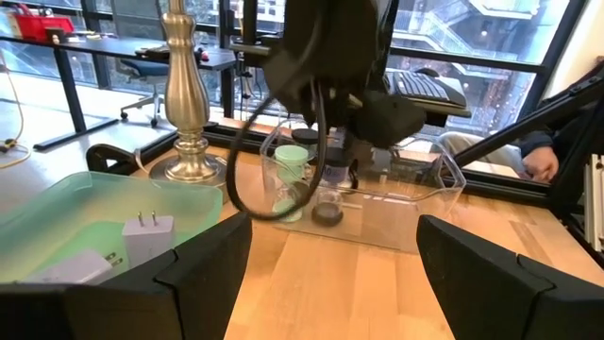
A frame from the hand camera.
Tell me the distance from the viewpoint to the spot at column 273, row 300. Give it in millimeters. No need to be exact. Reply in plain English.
Approximately 314 millimeters.

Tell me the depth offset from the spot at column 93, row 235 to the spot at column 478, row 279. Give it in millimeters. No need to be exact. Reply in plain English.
About -294 millimeters.

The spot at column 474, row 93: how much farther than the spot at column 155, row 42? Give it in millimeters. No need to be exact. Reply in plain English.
The gap is 890 millimeters.

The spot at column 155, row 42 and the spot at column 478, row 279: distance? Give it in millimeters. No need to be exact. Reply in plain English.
The distance is about 2512 millimeters.

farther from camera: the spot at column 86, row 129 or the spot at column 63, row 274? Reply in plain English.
The spot at column 86, row 129 is farther.

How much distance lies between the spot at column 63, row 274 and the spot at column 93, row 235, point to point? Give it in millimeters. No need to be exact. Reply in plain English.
Somewhere around 96 millimeters.

